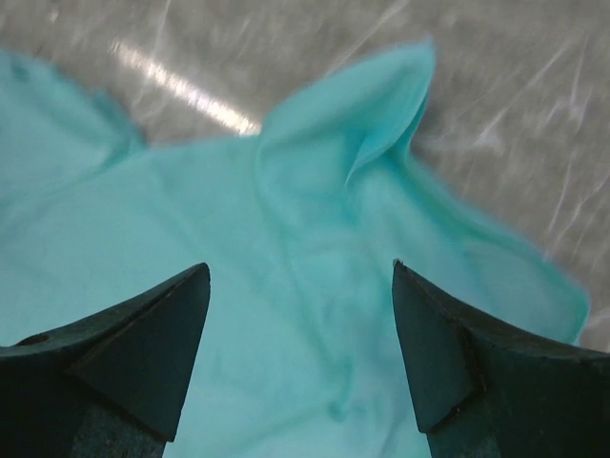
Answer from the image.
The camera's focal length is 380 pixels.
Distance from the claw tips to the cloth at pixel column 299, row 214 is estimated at 134 mm.
